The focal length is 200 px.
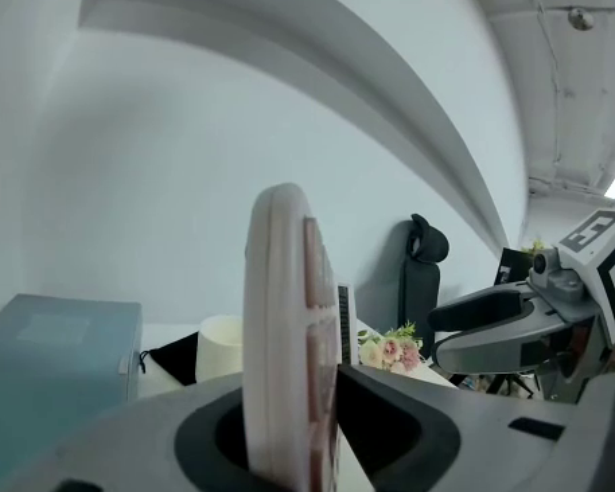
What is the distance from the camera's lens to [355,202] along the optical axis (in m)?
0.614

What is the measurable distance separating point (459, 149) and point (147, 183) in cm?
103.9

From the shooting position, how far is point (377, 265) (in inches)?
28.83

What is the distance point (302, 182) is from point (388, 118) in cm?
41.6

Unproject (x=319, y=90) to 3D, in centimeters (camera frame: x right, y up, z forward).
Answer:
(2.9, 41.4, 47.5)

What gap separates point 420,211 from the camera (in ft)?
2.715

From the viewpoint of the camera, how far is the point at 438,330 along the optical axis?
0.186m

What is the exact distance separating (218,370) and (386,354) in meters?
0.253

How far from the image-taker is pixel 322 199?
55.0 cm

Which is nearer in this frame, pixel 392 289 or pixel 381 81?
pixel 381 81

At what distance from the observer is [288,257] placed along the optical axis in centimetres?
6.4

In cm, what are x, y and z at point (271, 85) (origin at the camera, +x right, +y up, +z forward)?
(-8.6, 37.8, 41.2)

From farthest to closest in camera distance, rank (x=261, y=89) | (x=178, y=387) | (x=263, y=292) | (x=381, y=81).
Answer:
(x=381, y=81) > (x=261, y=89) > (x=178, y=387) > (x=263, y=292)

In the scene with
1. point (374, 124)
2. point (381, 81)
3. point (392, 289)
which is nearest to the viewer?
point (381, 81)

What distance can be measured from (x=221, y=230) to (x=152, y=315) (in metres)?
0.243

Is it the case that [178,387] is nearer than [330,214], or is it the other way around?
[178,387]

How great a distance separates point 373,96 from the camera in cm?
56.7

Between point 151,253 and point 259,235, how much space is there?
41.7 centimetres

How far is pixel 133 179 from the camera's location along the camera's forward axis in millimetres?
316

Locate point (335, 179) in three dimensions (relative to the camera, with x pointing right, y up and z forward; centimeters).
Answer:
(7.9, 18.9, 56.1)

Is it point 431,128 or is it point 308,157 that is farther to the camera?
point 431,128

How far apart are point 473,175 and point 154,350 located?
1.351 m

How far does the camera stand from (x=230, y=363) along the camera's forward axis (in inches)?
8.50
